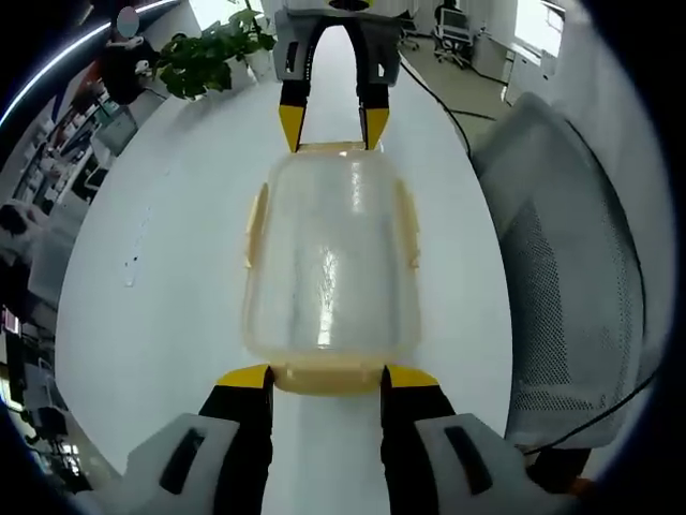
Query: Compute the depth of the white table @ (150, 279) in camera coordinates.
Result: 11.4 inches
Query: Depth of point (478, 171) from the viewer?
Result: 11.9 inches
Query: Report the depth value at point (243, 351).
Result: 9.0 inches
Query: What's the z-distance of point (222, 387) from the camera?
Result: 3.0 inches
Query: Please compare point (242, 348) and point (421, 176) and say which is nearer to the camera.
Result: point (242, 348)
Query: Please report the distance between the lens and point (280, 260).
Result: 5.4 inches
